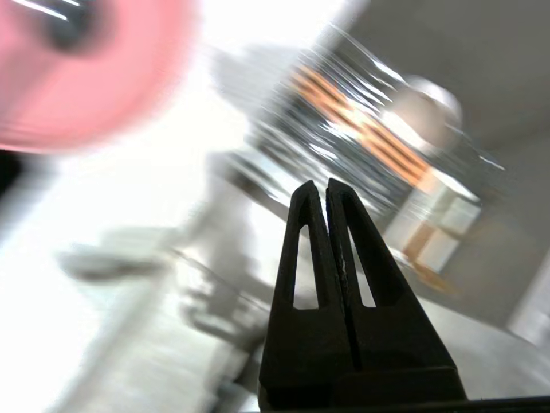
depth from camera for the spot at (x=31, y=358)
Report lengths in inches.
10.4

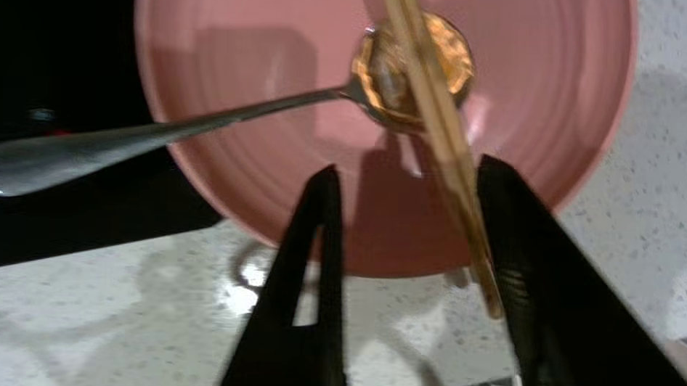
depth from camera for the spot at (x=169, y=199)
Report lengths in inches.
8.4

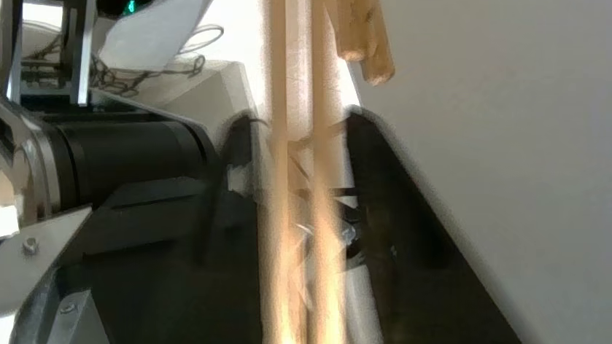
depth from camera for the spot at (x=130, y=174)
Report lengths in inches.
15.1

